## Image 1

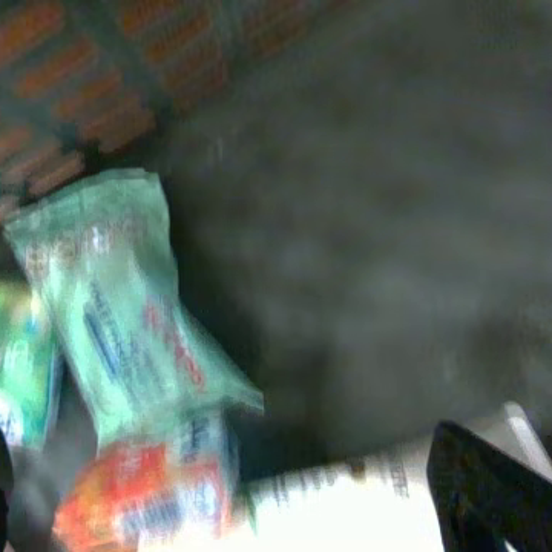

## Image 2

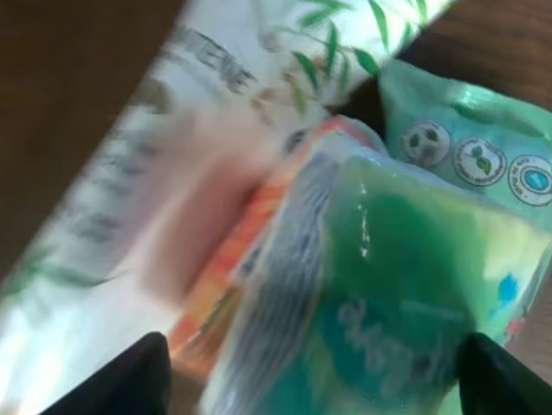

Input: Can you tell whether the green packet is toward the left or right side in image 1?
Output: left
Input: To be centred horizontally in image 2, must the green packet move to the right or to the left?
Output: left
